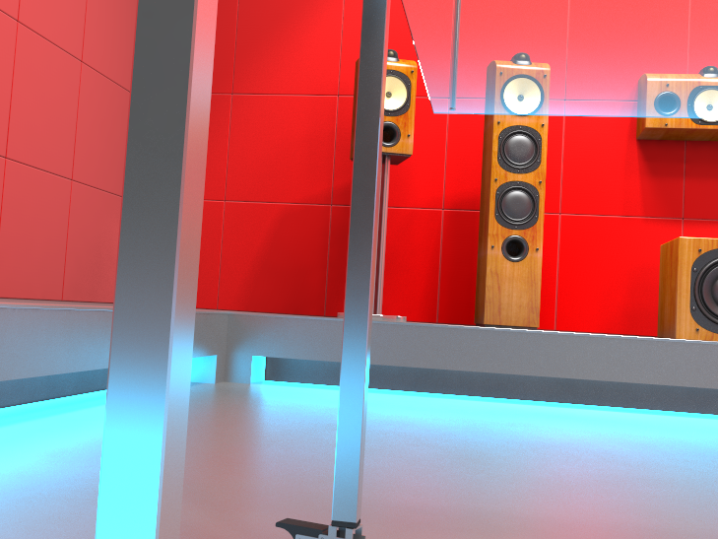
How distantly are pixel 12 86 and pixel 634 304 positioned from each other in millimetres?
2603

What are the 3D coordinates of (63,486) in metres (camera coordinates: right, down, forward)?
(-0.43, 0.31, 1.26)

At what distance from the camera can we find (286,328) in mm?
3105

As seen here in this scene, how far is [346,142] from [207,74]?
361 cm

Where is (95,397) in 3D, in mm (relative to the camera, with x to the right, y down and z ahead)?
(-725, 352, 2389)

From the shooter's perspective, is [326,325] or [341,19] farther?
[341,19]

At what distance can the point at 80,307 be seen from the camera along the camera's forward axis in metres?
2.00

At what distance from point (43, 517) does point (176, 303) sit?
86cm

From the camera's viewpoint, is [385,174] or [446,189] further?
[446,189]

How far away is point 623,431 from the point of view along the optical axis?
7.86 feet

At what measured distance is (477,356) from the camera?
3000 mm

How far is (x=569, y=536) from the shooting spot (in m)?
1.16

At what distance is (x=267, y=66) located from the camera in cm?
400

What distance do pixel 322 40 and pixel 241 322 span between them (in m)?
1.51

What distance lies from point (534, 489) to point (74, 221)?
2667 millimetres

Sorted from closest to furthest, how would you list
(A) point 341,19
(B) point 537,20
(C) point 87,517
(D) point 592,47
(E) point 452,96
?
(B) point 537,20 → (D) point 592,47 → (E) point 452,96 → (C) point 87,517 → (A) point 341,19

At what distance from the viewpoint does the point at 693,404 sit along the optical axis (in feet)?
10.1

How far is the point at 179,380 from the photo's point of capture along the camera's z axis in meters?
0.34

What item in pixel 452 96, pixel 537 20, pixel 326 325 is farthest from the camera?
pixel 326 325

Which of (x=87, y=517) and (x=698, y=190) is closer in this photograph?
(x=87, y=517)

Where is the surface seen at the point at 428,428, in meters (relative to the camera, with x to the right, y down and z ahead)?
(0.17, 0.39, 2.19)

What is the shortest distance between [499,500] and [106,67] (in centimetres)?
308

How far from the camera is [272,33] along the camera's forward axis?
158 inches
